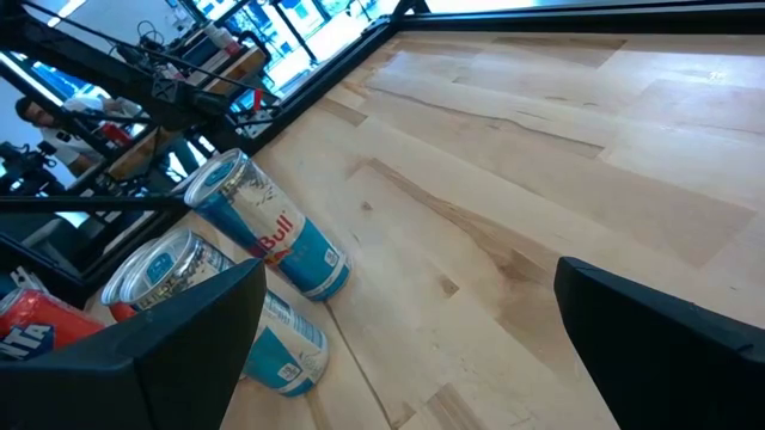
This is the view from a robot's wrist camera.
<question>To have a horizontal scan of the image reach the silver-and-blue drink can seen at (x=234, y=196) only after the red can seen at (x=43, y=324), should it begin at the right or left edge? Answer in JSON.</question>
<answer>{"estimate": "left"}</answer>
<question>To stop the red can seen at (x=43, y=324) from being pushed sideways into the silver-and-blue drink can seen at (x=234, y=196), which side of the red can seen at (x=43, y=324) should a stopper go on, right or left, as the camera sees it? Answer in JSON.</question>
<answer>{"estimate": "right"}</answer>
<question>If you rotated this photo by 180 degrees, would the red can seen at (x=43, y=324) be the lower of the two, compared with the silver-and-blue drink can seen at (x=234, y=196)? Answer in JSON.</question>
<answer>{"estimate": "no"}</answer>
